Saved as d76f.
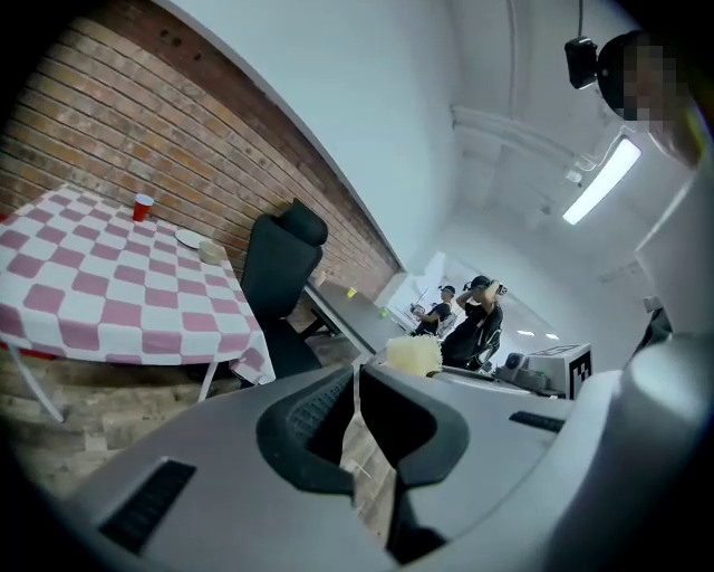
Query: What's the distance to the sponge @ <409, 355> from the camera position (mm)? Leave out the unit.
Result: 129
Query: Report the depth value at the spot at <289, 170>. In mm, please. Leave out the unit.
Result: 783
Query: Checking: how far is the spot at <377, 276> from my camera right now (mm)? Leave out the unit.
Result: 2462
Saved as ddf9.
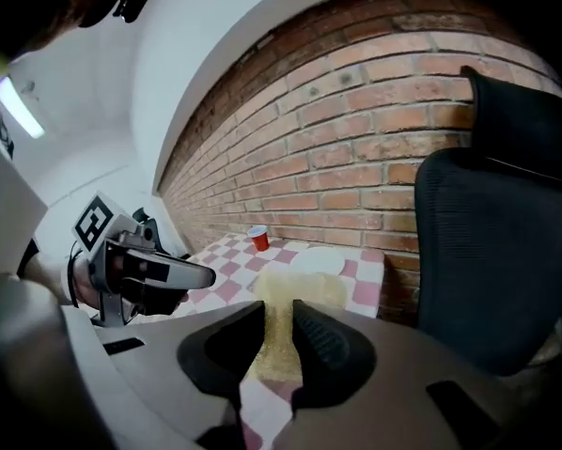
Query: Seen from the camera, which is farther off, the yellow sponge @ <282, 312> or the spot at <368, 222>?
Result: spot at <368, 222>
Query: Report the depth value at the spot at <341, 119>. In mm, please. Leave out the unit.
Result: 295
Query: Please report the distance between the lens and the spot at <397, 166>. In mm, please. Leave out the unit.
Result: 268
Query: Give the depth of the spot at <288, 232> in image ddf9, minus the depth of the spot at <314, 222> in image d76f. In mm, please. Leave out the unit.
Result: -402
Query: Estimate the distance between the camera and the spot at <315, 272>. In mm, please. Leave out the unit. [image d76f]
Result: 1321
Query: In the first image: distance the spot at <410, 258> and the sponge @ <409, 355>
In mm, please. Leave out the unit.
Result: 2680
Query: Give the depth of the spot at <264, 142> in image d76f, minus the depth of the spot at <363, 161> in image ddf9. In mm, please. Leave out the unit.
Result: 290
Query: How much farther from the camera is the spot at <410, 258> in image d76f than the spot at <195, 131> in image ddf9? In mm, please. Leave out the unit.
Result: 1964
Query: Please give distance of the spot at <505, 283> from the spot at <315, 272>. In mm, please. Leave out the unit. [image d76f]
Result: 3022
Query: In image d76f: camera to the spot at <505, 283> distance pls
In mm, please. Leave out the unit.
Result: 2341
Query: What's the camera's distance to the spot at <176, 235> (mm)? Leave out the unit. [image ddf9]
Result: 2414
